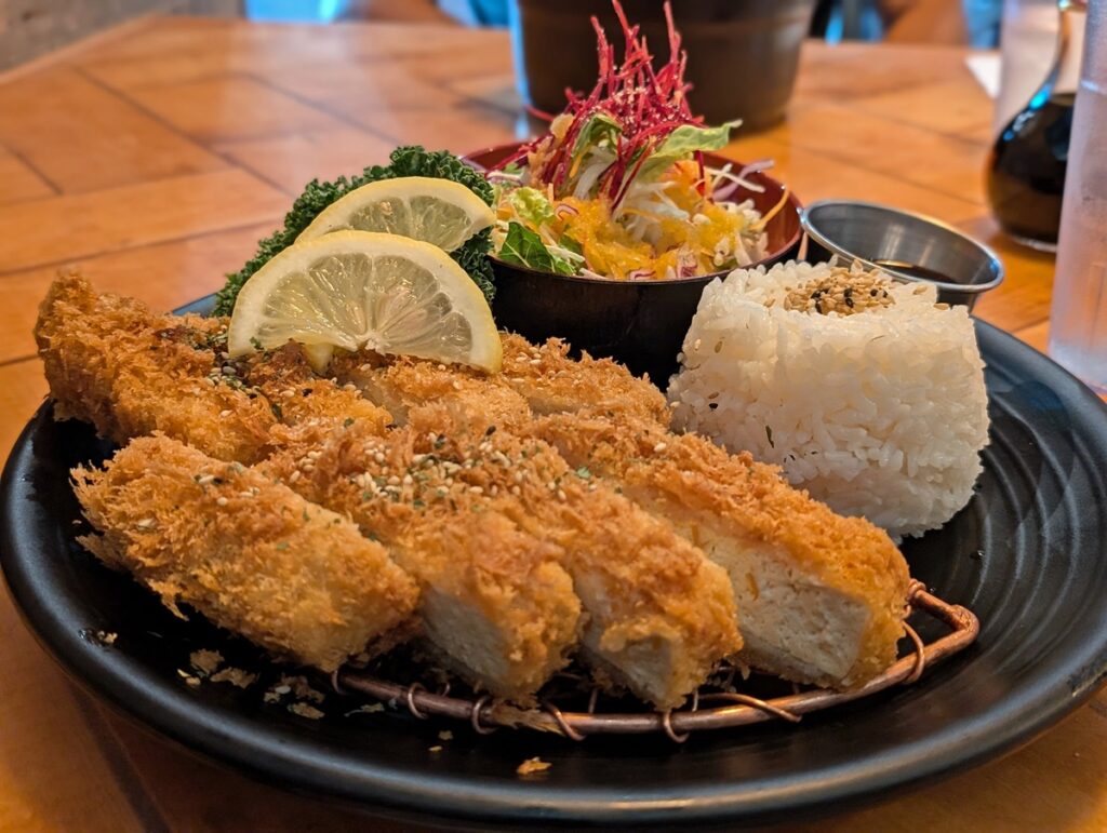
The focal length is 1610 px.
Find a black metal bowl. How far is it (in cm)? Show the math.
Pixel: (625, 304)
Edge pixels: (498, 323), (797, 250)
Size in pixels = √((797 − 498)² + (323 − 250)²) = 308 px
Real size ≈ 8.4 cm
Depth = focal length × real size / size in pixels = 1610 × 8.4 / 308 = 43.9 cm
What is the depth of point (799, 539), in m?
0.34
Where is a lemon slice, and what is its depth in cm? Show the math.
Pixel: (367, 303)
Edge pixels: (240, 293), (491, 311)
Size in pixels = √((491 − 240)² + (311 − 293)²) = 252 px
Real size ≈ 6.3 cm
Depth = focal length × real size / size in pixels = 1610 × 6.3 / 252 = 40.2 cm
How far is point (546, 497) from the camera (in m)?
0.34
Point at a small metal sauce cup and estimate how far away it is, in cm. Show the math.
Pixel: (903, 246)
Edge pixels: (800, 216), (1002, 278)
Size in pixels = √((1002 − 800)² + (278 − 216)²) = 211 px
Real size ≈ 6.6 cm
Depth = focal length × real size / size in pixels = 1610 × 6.6 / 211 = 50.4 cm
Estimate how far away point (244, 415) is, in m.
0.38
